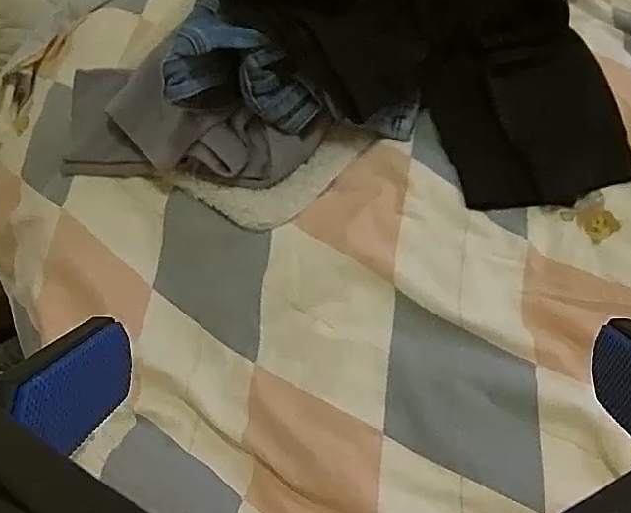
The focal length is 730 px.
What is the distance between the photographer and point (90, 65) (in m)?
0.864

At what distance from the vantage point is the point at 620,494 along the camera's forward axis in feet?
0.219

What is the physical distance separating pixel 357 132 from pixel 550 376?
30.7 centimetres

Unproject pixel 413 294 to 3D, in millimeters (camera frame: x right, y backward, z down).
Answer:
(84, -635, 33)

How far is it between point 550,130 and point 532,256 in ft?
0.425

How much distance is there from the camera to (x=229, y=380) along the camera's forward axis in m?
0.637

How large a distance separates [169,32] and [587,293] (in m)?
0.552

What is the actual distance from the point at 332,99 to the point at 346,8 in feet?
0.290

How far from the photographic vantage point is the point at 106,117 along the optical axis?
763 mm

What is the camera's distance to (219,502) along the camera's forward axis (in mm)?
565

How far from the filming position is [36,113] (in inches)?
34.88

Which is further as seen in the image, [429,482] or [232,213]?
[232,213]

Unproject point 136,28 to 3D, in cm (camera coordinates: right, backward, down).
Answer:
(-22.6, -86.6, -27.9)

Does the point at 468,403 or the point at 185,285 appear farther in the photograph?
the point at 185,285

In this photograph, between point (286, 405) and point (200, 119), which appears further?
point (200, 119)

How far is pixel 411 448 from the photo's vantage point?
555mm

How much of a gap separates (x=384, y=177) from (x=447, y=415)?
24.1 centimetres

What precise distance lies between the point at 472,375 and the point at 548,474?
106mm

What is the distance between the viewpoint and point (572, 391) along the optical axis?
21.74 inches

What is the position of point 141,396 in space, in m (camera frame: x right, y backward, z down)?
(-0.158, -0.650, 0.129)

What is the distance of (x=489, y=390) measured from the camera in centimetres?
57.1
